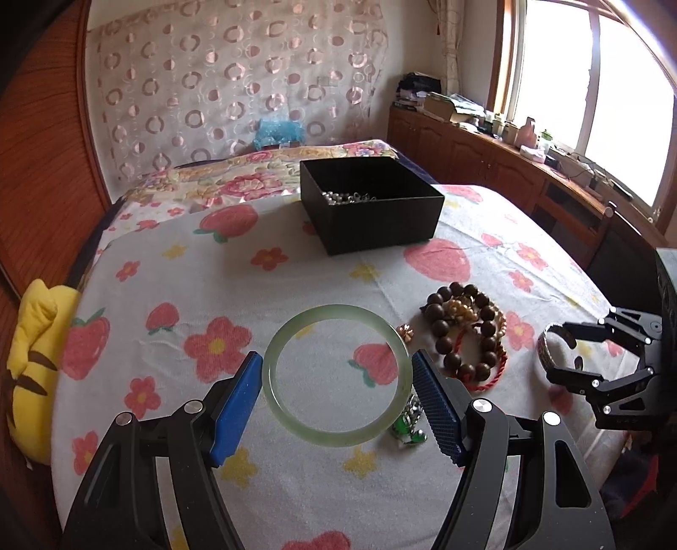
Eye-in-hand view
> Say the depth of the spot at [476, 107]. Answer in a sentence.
The spot at [476, 107] appears at a camera distance of 1.302 m.
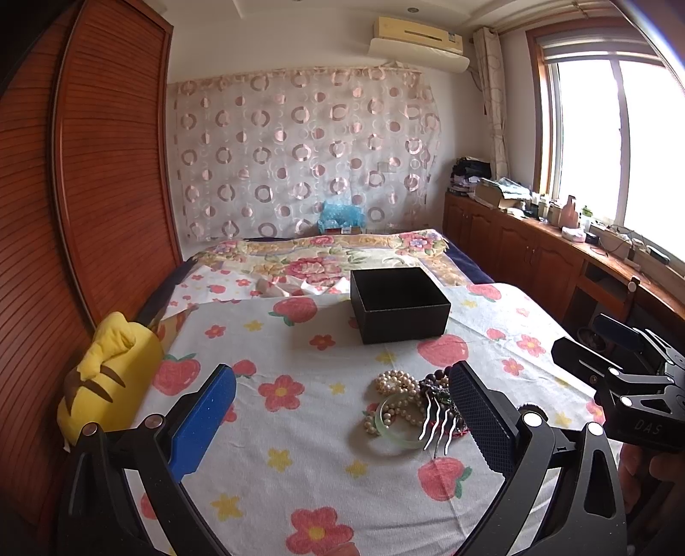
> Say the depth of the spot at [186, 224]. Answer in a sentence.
The spot at [186, 224] appears at a camera distance of 1.976 m.
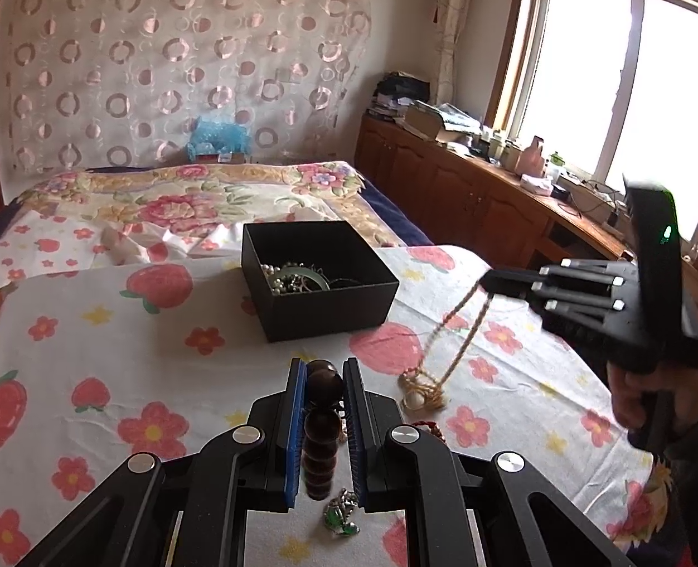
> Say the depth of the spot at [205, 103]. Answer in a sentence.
The spot at [205, 103] appears at a camera distance of 1.715 m.
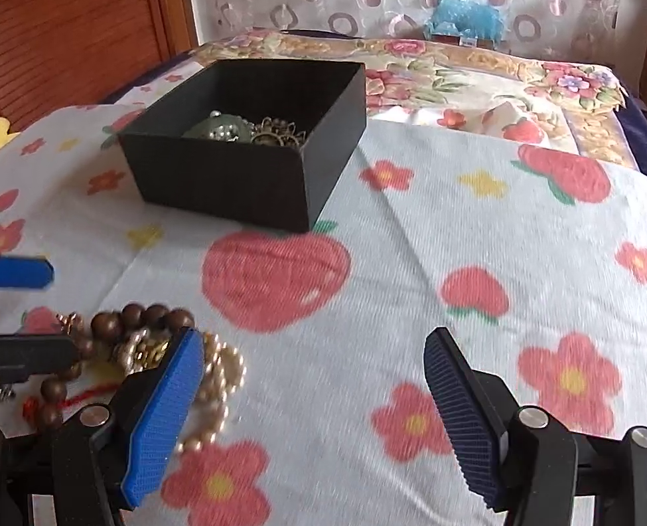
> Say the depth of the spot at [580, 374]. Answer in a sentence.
The spot at [580, 374] appears at a camera distance of 0.155 m.
